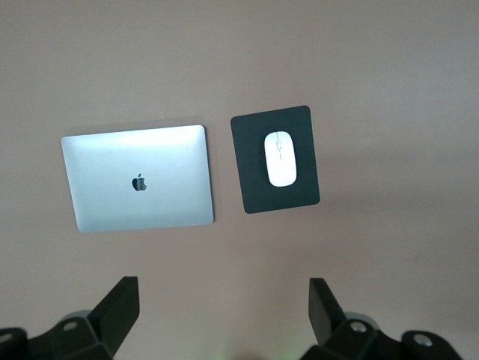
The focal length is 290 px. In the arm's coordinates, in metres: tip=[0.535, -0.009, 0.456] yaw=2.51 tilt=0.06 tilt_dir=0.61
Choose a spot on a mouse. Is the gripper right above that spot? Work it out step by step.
Mouse: pixel (281, 158)
Spot straight below the gripper: (241, 180)
Error right in the picture ≈ 0.081 m
Error up in the picture ≈ 0.047 m
Picture right, in the arm's axes = (cos(yaw), sin(yaw)) = (cos(2.51), sin(2.51)) = (-0.807, 0.590)
Picture up, in the arm's axes = (-sin(yaw), cos(yaw)) = (-0.590, -0.807)
Move = error right × picture right + error up × picture up = 0.081 × (-0.807, 0.590) + 0.047 × (-0.590, -0.807) = (-0.093, 0.010) m
New position = tip + move = (0.535, -0.009) + (-0.093, 0.010) = (0.442, 0.001) m
Distance to move = √((-0.093)² + 0.010²) = 0.094 m
Lined up (within 0.02 m)? 0.094 ≥ 0.02, so no
